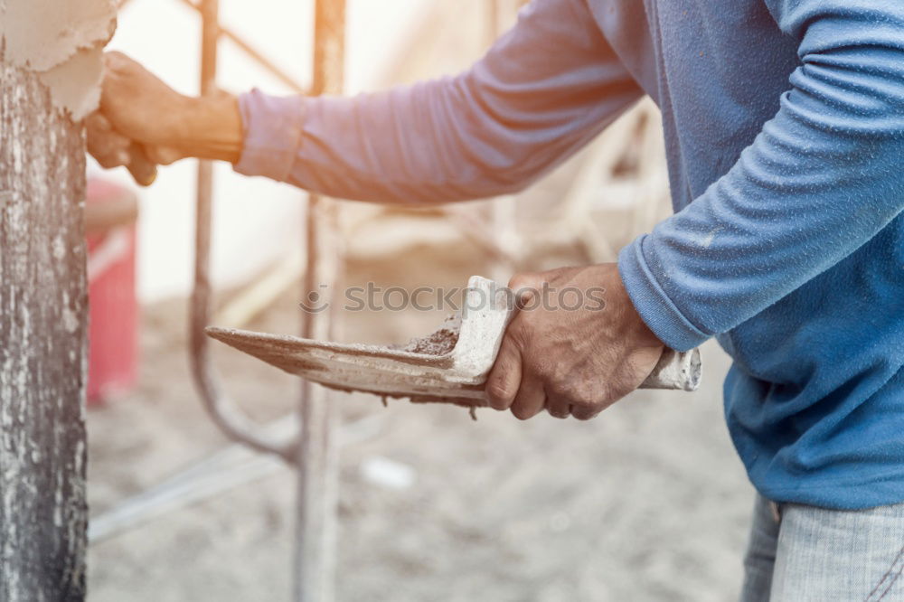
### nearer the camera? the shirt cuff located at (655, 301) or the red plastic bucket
The shirt cuff is nearer.

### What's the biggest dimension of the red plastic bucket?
Roughly 0.347 meters.

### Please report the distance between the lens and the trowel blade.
The trowel blade sits about 1.103 meters away.

